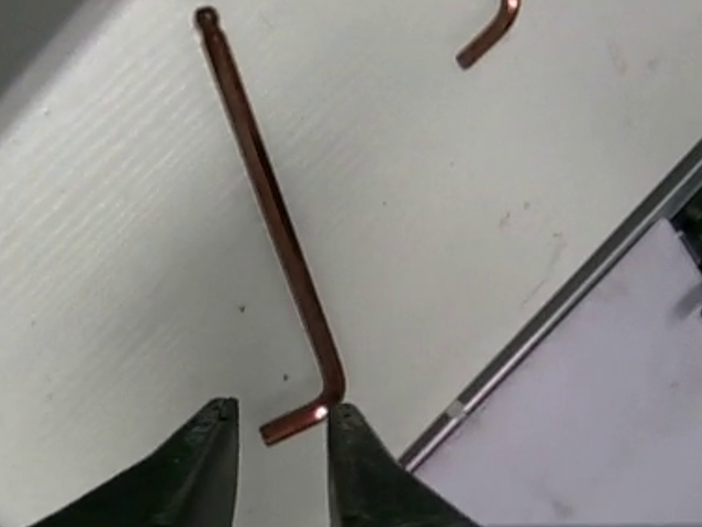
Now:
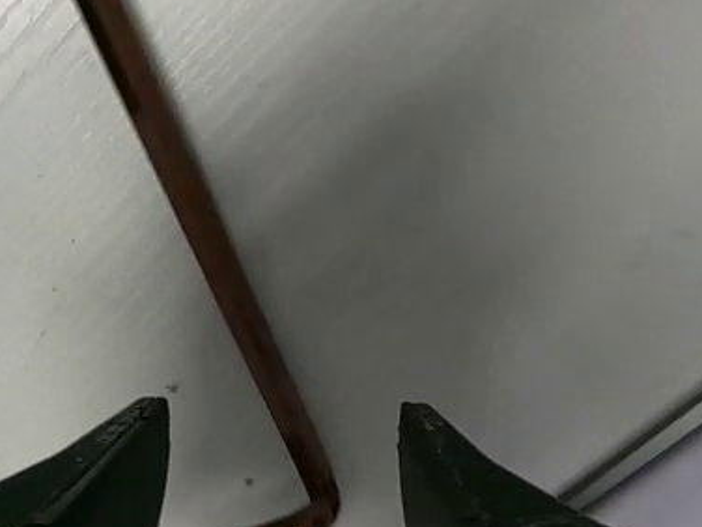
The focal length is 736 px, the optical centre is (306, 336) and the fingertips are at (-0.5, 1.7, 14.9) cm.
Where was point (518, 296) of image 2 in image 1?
[440, 245]
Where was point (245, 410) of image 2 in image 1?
[286, 321]
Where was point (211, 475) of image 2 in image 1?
[262, 374]
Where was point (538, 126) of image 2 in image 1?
[445, 147]
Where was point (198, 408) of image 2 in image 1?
[257, 323]
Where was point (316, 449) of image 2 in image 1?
[330, 347]
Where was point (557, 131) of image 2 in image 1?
[455, 150]
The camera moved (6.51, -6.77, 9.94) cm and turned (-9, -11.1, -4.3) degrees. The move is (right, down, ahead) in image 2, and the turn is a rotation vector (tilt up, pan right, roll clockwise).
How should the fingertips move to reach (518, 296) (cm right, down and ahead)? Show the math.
In image 1: (440, 245)
Lens distortion: small
With the camera's turn undone = (440, 245) rotated by (9, 11.1, 4.3) degrees = (614, 132)
Parallax in y = 132 - 296 = -164 px
Pixels from centre = 132 - 336 = -204 px
Depth = (focal length × move down - pixels from centre × move ahead) / parallax = (736 × (-6.77) - (-204) × 9.94) / (-164) = (-4982.72 - (-2027.76)) / (-164) = -2954.96 / (-164) = 18.0 cm
Right of the camera = (x - centre x) × depth / focal length = (518 - 306) × 18.0 / 736 = 5.2 cm
Down from the camera = (y - centre y) × depth / focal length = (296 - 336) × 18.0 / 736 = -1.0 cm
Offset = (right, down, depth) - fingertips = (5.2, -1.0, 18.0) - (-0.5, 1.7, 14.9) = (5.7, -2.7, 3.1) cm
Is that point where the fingertips would close? no
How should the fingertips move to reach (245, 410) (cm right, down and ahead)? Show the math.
In image 1: (286, 321)
Lens distortion: small
With the camera's turn undone = (286, 321) rotated by (9, 11.1, 4.3) degrees = (436, 207)
Parallax in y = 207 - 410 = -203 px
Pixels from centre = 207 - 336 = -129 px
Depth = (focal length × move down - pixels from centre × move ahead) / parallax = (736 × (-6.77) - (-129) × 9.94) / (-203) = (-4982.72 - (-1282.26)) / (-203) = -3700.46 / (-203) = 18.2 cm
Right of the camera = (x - centre x) × depth / focal length = (245 - 306) × 18.2 / 736 = -1.5 cm
Down from the camera = (y - centre y) × depth / focal length = (410 - 336) × 18.2 / 736 = 1.8 cm
Offset = (right, down, depth) - fingertips = (-1.5, 1.8, 18.2) - (-0.5, 1.7, 14.9) = (-1.0, 0.1, 3.3) cm
Is that point where the fingertips would close? no
